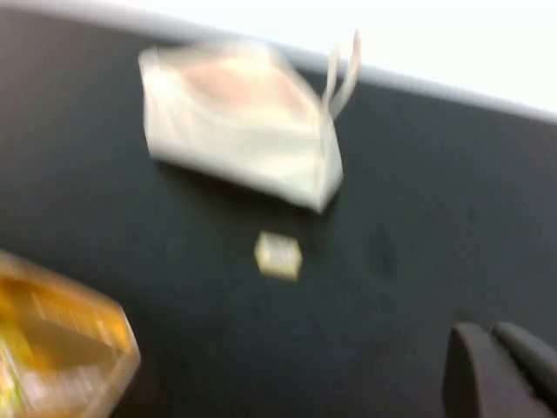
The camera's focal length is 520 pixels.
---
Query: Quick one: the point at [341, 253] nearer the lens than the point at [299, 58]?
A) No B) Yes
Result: B
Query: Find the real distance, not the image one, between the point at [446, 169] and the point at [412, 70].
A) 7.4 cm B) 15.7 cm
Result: B
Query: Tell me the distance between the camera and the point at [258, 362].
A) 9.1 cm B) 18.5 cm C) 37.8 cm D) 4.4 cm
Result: C
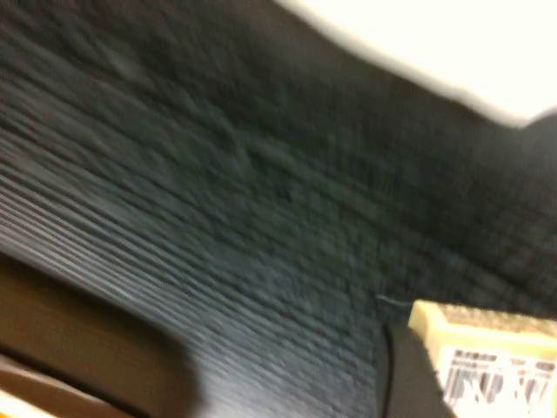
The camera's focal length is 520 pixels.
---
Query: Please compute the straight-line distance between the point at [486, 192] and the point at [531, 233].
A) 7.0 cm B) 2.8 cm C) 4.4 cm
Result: B
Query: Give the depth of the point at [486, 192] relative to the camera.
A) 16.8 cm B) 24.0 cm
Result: B
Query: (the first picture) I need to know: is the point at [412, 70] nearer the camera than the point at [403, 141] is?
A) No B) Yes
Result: A
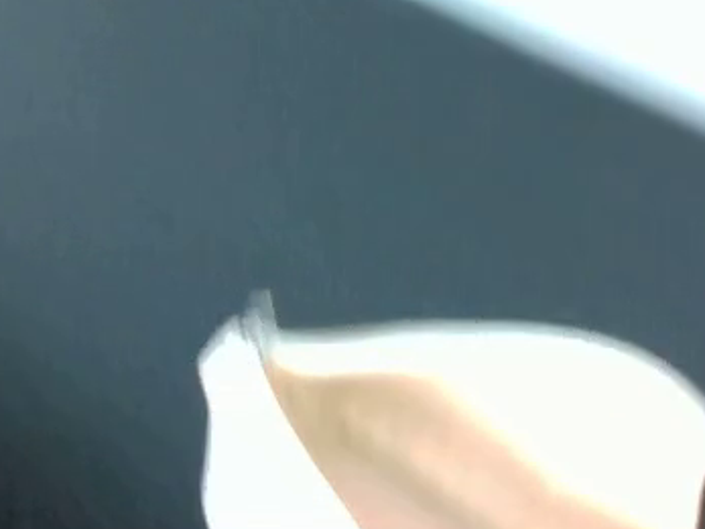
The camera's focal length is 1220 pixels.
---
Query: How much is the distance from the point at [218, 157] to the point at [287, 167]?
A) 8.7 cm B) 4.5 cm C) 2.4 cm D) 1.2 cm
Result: C
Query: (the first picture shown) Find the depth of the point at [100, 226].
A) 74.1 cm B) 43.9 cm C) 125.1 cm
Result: B
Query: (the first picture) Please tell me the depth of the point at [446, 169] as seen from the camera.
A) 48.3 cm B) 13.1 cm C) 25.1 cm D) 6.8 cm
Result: A
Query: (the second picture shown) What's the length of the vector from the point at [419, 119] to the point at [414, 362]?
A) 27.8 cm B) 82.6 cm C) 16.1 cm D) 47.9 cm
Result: C
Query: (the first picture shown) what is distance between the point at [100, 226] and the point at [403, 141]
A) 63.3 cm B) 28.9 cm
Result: B
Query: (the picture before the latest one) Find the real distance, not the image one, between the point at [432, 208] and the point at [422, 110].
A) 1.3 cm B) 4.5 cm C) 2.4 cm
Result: B
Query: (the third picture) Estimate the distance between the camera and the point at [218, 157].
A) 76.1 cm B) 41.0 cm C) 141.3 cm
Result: B
